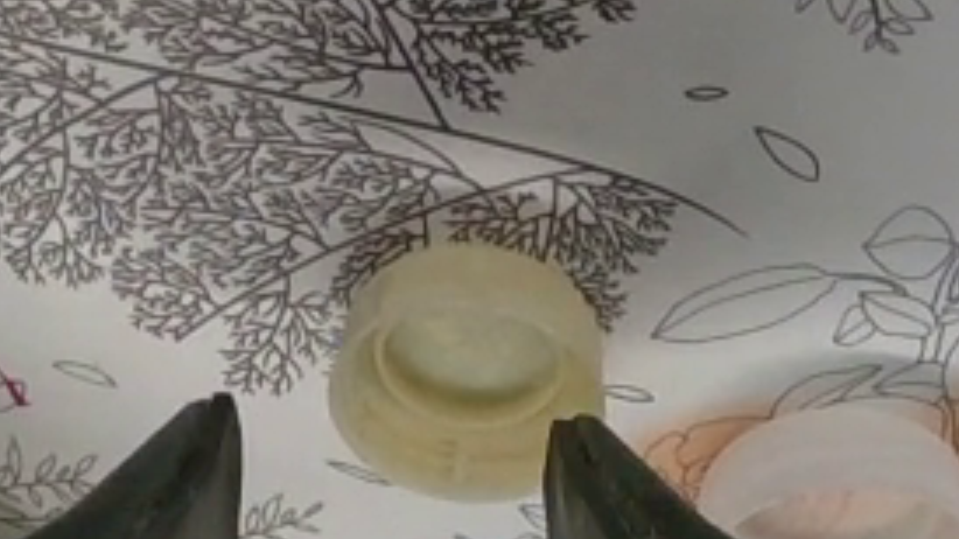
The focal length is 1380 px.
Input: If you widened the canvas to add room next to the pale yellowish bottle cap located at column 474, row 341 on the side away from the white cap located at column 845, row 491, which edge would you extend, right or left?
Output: left
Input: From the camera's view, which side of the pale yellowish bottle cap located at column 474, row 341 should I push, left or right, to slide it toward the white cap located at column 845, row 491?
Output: left
